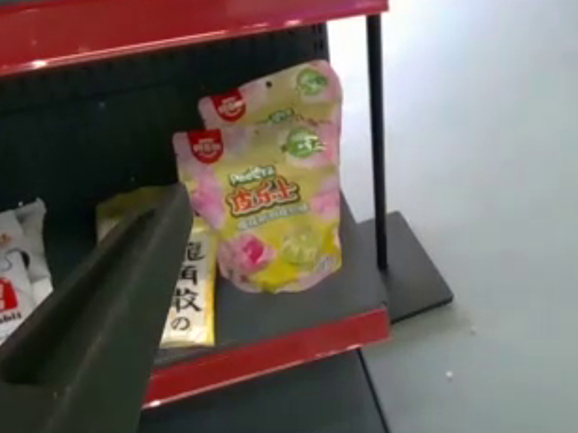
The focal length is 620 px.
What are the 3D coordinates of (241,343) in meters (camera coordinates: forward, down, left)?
(0.715, 0.146, 0.051)

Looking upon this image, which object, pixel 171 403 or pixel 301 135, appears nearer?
pixel 301 135

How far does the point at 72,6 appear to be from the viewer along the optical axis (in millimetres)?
408

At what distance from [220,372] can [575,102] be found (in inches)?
57.27

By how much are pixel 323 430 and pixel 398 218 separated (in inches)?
21.22

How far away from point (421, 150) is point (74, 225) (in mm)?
993

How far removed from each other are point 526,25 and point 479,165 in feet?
2.392

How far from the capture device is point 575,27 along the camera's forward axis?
197.4cm

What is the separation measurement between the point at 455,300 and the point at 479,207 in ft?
0.967

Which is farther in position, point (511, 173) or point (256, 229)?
point (511, 173)

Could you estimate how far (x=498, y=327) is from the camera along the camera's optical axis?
123.4cm

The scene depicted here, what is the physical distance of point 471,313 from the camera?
1.263 metres

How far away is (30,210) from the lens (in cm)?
86.0

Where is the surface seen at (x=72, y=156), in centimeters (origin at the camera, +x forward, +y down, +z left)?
(85.9, -7.7, 27.7)

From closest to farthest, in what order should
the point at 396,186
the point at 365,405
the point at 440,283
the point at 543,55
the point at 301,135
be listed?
1. the point at 301,135
2. the point at 365,405
3. the point at 440,283
4. the point at 396,186
5. the point at 543,55

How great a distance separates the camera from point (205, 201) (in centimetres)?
68.8

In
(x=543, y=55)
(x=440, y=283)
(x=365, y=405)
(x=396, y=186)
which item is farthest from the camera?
(x=543, y=55)

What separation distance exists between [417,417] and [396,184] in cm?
62.7

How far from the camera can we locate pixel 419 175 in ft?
5.137

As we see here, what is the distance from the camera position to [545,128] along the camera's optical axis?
1.657 m

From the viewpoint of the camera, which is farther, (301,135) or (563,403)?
(563,403)

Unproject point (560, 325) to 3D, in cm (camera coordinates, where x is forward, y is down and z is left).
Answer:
(121.9, 22.8, -56.5)

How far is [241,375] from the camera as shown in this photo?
720 mm
